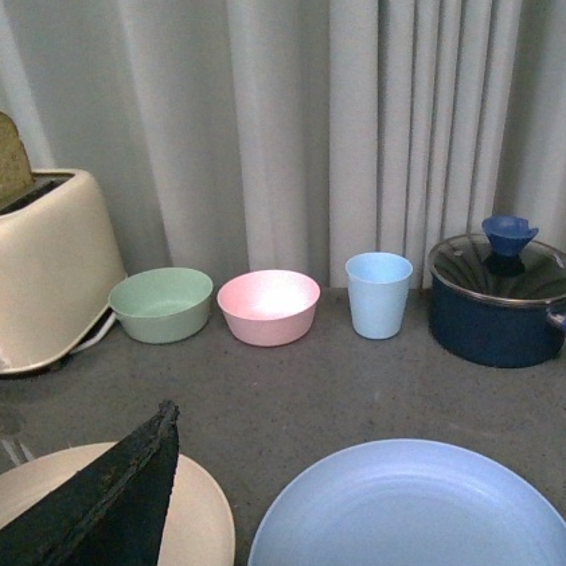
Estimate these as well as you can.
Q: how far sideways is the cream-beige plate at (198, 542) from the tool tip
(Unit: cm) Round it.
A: 12 to the left
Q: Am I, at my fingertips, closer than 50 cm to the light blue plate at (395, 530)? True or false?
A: true
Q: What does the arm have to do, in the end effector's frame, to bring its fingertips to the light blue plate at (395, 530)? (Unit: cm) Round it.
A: 2 to the right, then 27 down, then 18 forward
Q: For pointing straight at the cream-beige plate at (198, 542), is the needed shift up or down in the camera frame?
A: down
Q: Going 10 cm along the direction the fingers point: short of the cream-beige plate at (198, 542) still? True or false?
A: true
